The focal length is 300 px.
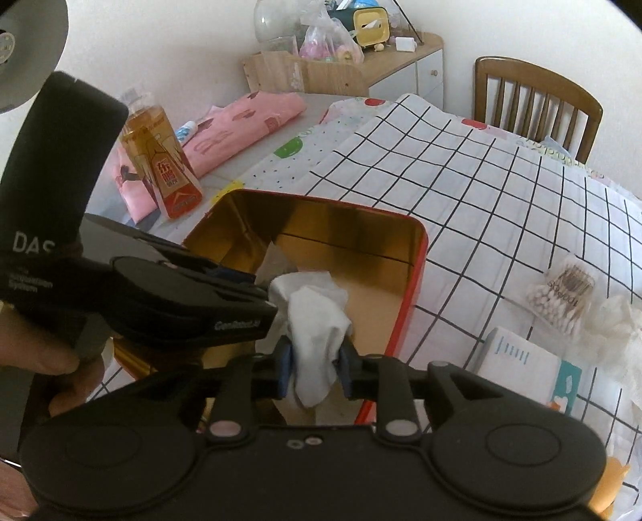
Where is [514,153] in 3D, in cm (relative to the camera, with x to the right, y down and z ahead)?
(27.8, -16.9, 32.7)

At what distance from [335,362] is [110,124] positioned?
0.125 metres

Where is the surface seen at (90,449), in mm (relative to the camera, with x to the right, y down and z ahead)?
(-46, 35, 39)

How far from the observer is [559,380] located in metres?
0.145

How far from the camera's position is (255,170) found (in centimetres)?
39.2

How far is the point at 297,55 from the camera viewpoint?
0.526 m

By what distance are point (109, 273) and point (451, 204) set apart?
1.008 ft

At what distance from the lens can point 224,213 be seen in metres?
0.267

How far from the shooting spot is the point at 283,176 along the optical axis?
14.74 inches

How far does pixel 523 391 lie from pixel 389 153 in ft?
1.044

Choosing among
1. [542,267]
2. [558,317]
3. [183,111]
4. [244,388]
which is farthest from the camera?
[183,111]

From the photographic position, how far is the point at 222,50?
555 mm

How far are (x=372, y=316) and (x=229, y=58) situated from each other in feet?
2.359

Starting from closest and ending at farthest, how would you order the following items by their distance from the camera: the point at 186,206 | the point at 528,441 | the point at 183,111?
the point at 528,441
the point at 186,206
the point at 183,111

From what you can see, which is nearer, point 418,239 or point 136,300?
point 136,300

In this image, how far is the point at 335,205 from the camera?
0.754 ft

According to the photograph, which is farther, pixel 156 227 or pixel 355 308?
pixel 156 227

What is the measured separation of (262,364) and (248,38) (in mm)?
824

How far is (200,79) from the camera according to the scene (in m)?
0.558

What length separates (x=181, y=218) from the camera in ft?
1.197

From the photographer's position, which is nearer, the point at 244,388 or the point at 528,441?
the point at 528,441

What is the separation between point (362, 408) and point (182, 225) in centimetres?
31.0

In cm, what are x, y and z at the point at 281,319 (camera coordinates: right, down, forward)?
(-1.7, 2.3, 14.7)
